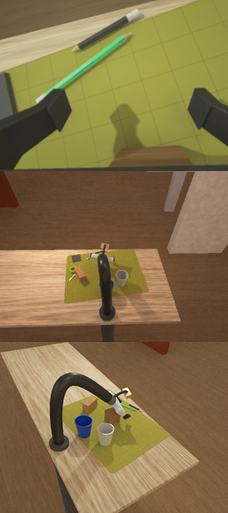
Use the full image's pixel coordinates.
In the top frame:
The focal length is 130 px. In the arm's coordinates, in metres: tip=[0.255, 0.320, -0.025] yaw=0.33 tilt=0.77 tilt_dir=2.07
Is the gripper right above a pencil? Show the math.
Pencil: pixel (88, 64)
Going straight down, the gripper lands at: (136, 102)
Gap right in the image ≈ -0.058 m
Gap up in the image ≈ 0.046 m
Image right, in the arm's axes = (cos(yaw), sin(yaw)) = (cos(0.33), sin(0.33)) = (0.946, 0.324)
Image up, in the arm's axes = (-sin(yaw), cos(yaw)) = (-0.324, 0.946)
Move = gap right × image right + gap up × image up = -0.058 × (0.946, 0.324) + 0.046 × (-0.324, 0.946) = (-0.070, 0.025) m
New position = tip + move = (0.255, 0.320) + (-0.070, 0.025) = (0.185, 0.345) m
Distance to move = √((-0.070)² + 0.025²) = 0.074 m
Lined up (within 0.02 m)? 0.074 ≥ 0.02, so no
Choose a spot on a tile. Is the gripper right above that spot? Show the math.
Tile: pixel (1, 97)
Going straight down, the gripper lands at: (136, 102)
Gap right in the image ≈ -0.179 m
Gap up in the image ≈ 0.009 m
Image right, in the arm's axes = (cos(yaw), sin(yaw)) = (cos(0.33), sin(0.33)) = (0.946, 0.324)
Image up, in the arm's axes = (-sin(yaw), cos(yaw)) = (-0.324, 0.946)
Move = gap right × image right + gap up × image up = -0.179 × (0.946, 0.324) + 0.009 × (-0.324, 0.946) = (-0.172, -0.049) m
New position = tip + move = (0.255, 0.320) + (-0.172, -0.049) = (0.083, 0.271) m
Distance to move = √((-0.172)² + (-0.049)²) = 0.179 m
Lined up (within 0.02 m)? 0.179 ≥ 0.02, so no
